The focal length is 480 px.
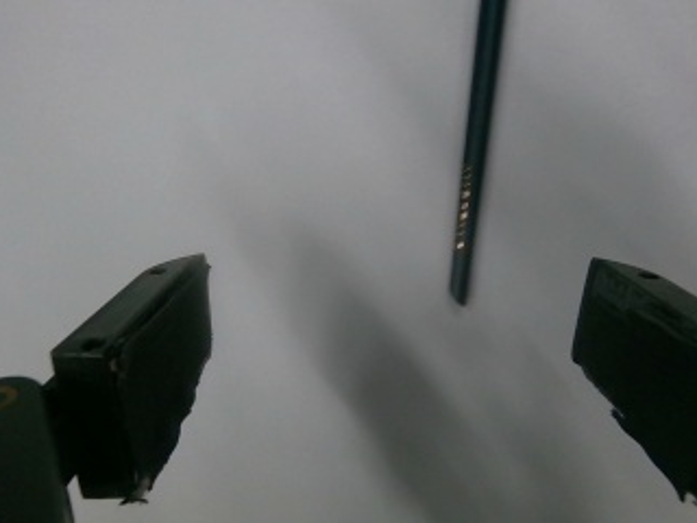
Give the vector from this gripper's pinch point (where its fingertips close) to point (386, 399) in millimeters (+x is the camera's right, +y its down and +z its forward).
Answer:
(3, 33, 24)

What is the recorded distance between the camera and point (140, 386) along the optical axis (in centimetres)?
6.7

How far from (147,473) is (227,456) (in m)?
0.079

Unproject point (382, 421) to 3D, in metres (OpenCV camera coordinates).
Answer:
(0.010, 0.046, 0.136)

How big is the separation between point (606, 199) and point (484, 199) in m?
0.033

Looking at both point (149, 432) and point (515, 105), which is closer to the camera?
point (149, 432)

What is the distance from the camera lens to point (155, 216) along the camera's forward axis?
15.0 centimetres

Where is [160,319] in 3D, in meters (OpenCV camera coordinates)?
(-0.029, 0.009, 0.074)

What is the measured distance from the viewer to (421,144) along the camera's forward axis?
5.55 inches

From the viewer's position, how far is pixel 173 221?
149 millimetres

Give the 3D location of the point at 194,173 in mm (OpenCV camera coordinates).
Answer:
(-49, -28, 150)

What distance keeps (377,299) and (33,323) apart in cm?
11.3

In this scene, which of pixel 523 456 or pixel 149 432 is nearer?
pixel 149 432

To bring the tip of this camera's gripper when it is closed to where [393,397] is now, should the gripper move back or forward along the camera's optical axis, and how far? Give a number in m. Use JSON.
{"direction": "forward", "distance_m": 0.024}

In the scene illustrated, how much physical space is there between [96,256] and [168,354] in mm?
94

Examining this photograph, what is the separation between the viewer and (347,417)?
13.7 cm

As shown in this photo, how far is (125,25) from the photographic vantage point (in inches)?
6.19

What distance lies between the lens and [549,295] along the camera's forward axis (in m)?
0.133

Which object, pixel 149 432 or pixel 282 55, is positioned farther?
pixel 282 55

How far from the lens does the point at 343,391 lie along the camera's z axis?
138 millimetres

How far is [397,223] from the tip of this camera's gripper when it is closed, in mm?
33

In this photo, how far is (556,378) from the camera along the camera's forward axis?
0.131 meters

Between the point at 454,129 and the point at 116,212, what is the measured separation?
0.359 feet

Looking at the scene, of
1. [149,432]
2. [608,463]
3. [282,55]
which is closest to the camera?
[149,432]

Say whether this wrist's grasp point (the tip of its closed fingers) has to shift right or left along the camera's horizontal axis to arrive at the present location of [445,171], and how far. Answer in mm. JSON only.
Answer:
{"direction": "right", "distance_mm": 20}

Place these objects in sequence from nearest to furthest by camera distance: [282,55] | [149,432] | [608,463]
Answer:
[149,432], [608,463], [282,55]
